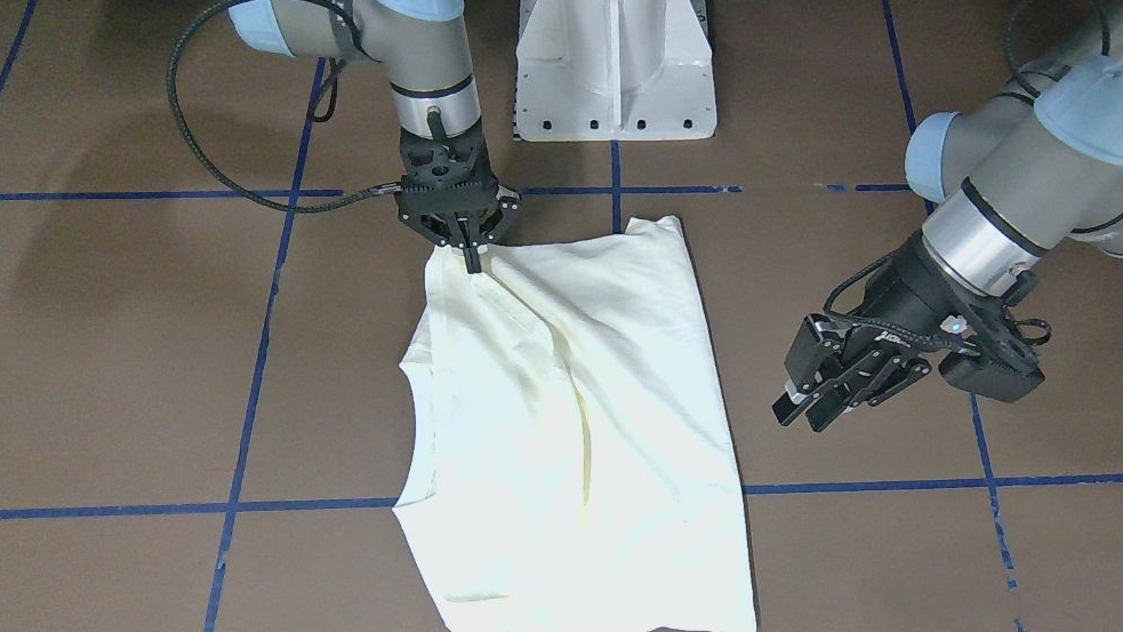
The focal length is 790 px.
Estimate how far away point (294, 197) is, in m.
0.973
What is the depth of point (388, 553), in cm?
80.0
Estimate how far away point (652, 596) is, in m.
0.765
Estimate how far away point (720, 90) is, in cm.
106.5
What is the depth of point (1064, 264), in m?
0.983
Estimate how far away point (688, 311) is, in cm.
91.2
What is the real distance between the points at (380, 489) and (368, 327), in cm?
19.8
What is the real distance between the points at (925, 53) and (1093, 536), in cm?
70.2
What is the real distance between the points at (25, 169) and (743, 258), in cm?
88.7
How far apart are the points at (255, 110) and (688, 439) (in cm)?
71.8
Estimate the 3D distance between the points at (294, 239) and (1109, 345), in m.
0.980
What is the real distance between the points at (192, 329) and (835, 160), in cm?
80.2
